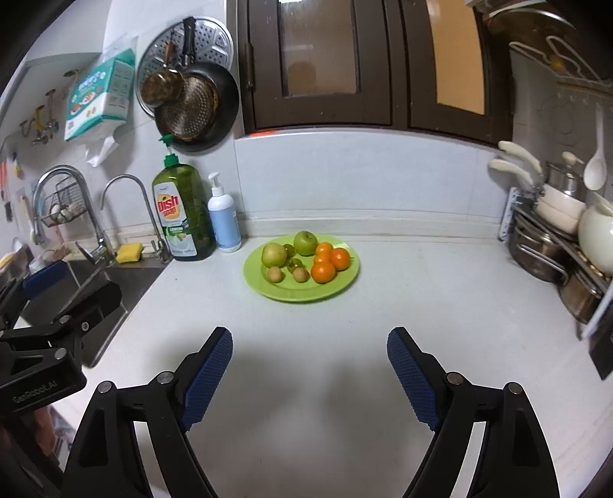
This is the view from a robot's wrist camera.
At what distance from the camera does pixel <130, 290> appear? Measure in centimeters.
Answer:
45.9 cm.
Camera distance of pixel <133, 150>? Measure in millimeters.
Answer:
473 mm.
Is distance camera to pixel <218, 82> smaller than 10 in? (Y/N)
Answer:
N.
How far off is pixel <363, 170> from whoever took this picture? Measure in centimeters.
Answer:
49.8 cm.
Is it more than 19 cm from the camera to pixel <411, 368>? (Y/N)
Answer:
N.
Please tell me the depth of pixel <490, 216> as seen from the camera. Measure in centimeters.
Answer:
51.7 cm.
